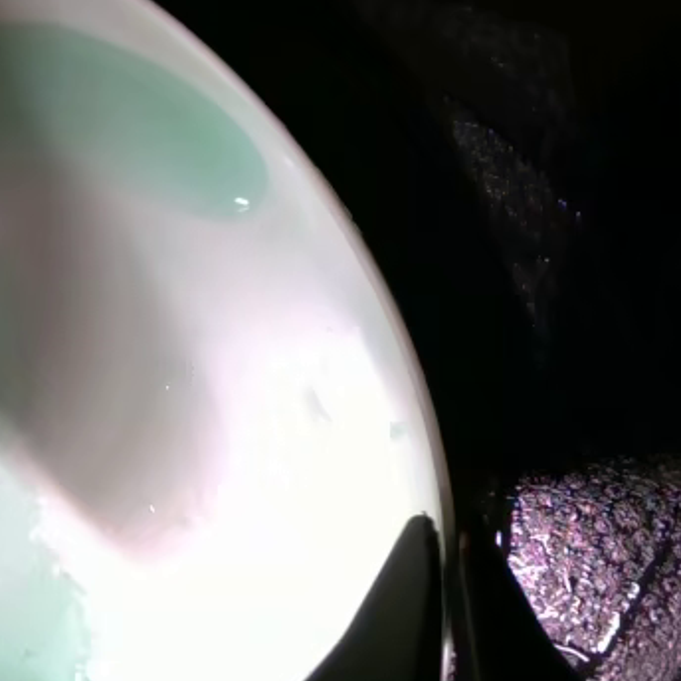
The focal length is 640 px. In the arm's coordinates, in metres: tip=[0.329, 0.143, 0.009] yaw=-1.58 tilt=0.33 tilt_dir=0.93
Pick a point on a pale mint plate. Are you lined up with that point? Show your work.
Pale mint plate: pixel (125, 460)
Where the gripper would land: (457, 516)
Gap right in the image ~ -0.067 m
Gap up in the image ~ 0.001 m
Image right, in the arm's axes = (cos(yaw), sin(yaw)) = (cos(-1.58), sin(-1.58)) = (-0.009, -1.000)
Image up, in the arm's axes = (-sin(yaw), cos(yaw)) = (1.000, -0.009)
Move = gap right * image right + gap up * image up = -0.067 * (-0.009, -1.000) + 0.001 * (1.000, -0.009) = (0.002, 0.067) m
New position = tip + move = (0.329, 0.143) + (0.002, 0.067) = (0.331, 0.210) m
Distance to move = sqrt(0.002**2 + 0.067**2) = 0.067 m
Lined up (within 0.02 m)? 0.067 >= 0.02, so no
